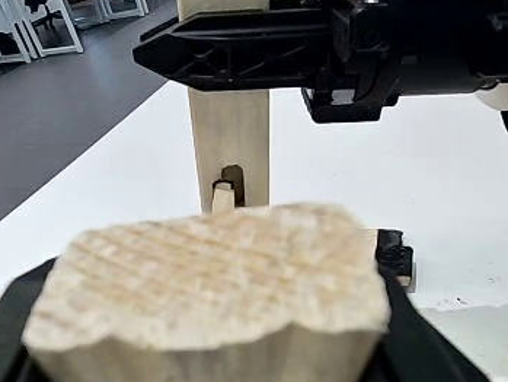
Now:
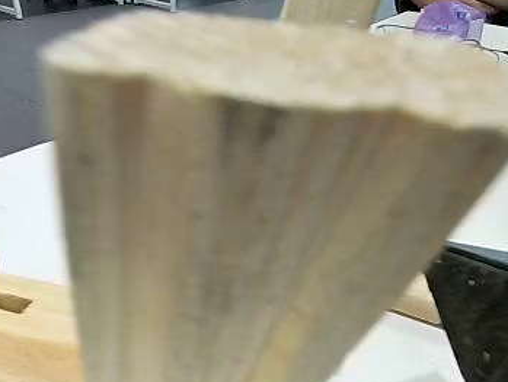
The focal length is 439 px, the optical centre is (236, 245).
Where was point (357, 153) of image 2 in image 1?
moved
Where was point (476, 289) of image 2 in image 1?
on the gripper
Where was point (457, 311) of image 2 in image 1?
on the gripper
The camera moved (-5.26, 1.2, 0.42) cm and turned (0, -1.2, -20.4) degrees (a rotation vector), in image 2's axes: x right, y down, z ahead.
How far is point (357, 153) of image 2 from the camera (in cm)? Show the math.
Match in image 1: it moved, so can't triangulate
Depth ≈ 5.8 cm
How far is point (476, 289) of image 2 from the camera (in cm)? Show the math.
Match in image 1: it moves with the camera, so can't triangulate
Depth ≈ 7.7 cm
